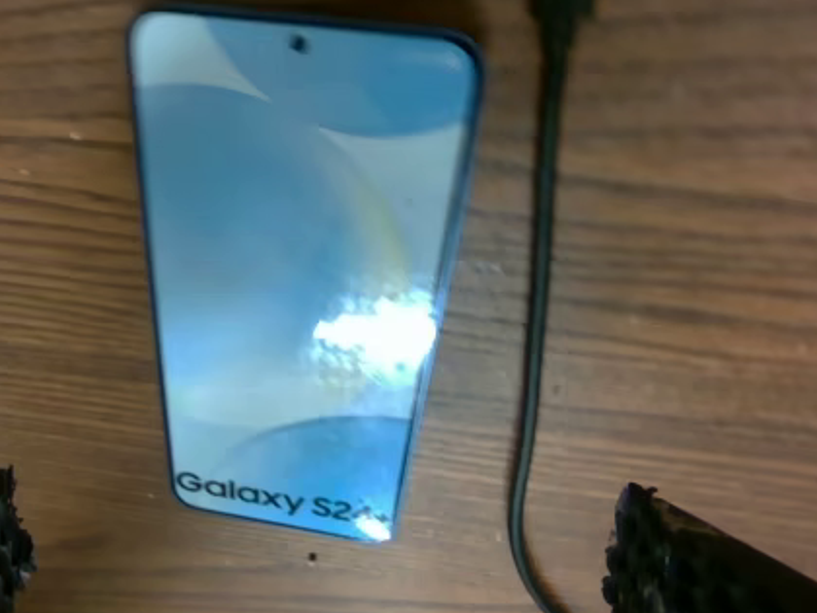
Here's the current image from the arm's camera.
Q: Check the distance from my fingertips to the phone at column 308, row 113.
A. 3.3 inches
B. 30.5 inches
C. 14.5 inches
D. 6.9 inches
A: A
